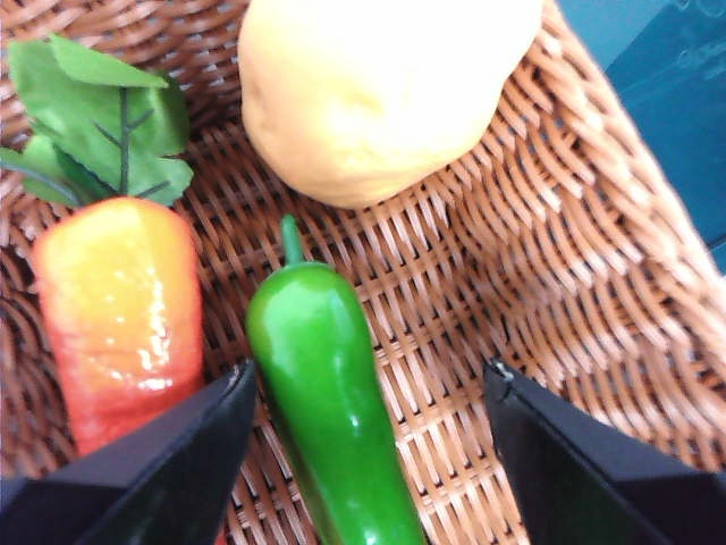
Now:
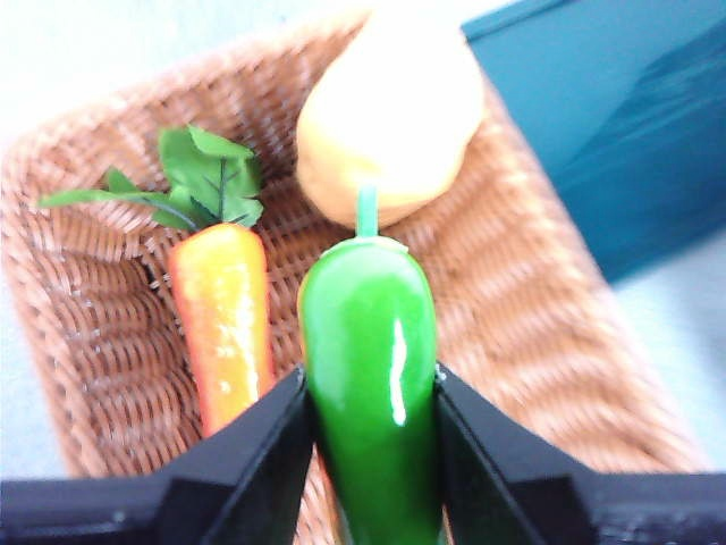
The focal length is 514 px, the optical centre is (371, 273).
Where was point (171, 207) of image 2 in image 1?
[34, 171]
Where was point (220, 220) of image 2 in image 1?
[120, 193]
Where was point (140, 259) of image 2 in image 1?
[12, 250]
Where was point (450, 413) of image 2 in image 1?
on the gripper
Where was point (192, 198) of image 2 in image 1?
[66, 156]
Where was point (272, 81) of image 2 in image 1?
out of view
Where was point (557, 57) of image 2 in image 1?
out of view
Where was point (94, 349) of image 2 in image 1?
out of view
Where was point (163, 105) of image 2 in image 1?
[19, 4]
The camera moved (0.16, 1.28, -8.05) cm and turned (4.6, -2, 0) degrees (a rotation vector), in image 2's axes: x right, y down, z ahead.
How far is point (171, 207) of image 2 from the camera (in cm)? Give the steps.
Same point in image 1: (34, 171)
Lens distortion: small
Without the rotation = (34, 171) rotated by (-4.6, 2, 0) degrees = (63, 215)
Shift in x = 63 - 171 = -108 px
Pixels from centre = 63 - 371 = -308 px
Depth = (focal length * move right - pixels from centre * move ahead) / shift = (514 * 0.16 - (-308) * (-8.05)) / (-108) = (82.24 - 2479.4) / (-108) = -2397.16 / (-108) = 22.2 cm
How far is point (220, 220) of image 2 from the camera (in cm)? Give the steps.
Same point in image 1: (120, 193)
Lens distortion: small
Without the rotation = (120, 193) rotated by (-4.6, 2, 0) degrees = (144, 236)
Shift in x = 144 - 220 = -76 px
Pixels from centre = 144 - 371 = -227 px
Depth = (focal length * move right - pixels from centre * move ahead) / shift = (514 * 0.16 - (-227) * (-8.05)) / (-76) = (82.24 - 1827.35) / (-76) = -1745.11 / (-76) = 23.0 cm
